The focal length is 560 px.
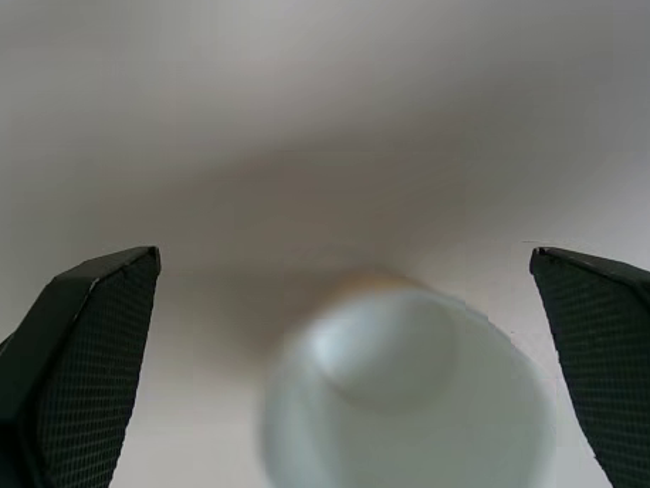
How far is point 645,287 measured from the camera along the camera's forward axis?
0.077 meters

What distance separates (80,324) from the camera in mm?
66

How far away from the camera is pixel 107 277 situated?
0.249 ft

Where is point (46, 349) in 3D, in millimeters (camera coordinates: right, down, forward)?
(-31, 12, 61)

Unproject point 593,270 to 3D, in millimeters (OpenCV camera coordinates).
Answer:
(40, 4, 87)

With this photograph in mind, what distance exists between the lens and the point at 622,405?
8.1cm

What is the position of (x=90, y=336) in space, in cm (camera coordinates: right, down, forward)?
(-3.0, 1.2, 6.9)

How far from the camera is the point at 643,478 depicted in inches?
3.03

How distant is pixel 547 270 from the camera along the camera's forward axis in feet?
0.336

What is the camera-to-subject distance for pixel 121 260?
0.087 m

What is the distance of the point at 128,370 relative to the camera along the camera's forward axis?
0.086m

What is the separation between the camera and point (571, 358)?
0.312 ft
